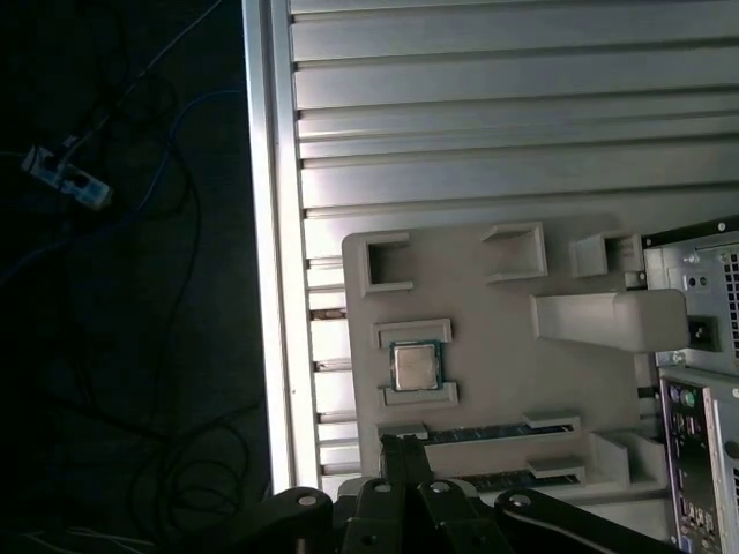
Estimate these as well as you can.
How wide must the gripper open to fit around the small square silver-topped cpu (inches)?
Answer: Approx. 1.4 inches
How far is the small square silver-topped cpu from me, looking through this camera (inches)?
Answer: Approx. 13.2 inches
